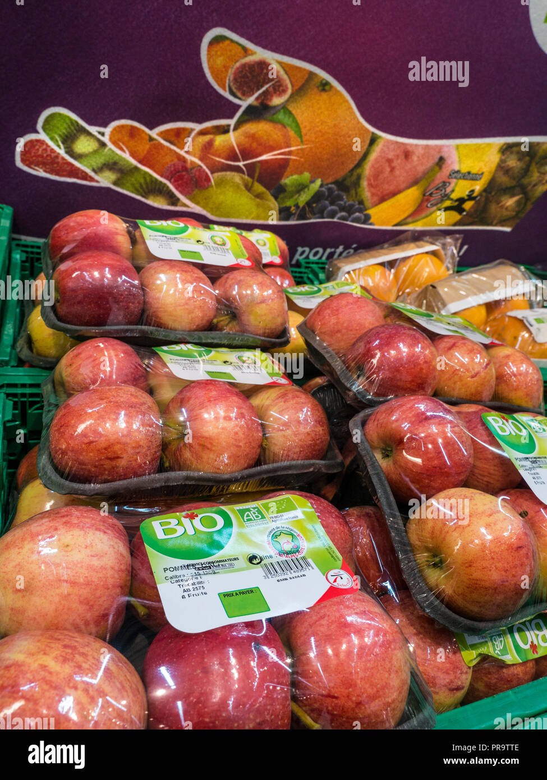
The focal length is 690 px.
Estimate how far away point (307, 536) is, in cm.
41.4
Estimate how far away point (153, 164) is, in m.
0.69
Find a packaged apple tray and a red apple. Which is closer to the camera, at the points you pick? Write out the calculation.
Packaged apple tray: pixel (179, 422), depth ~ 46.4 cm
Red apple: pixel (217, 679), depth ~ 35.1 cm
Comparison: 35.1 < 46.4
Closer: red apple
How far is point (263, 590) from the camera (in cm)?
38.2
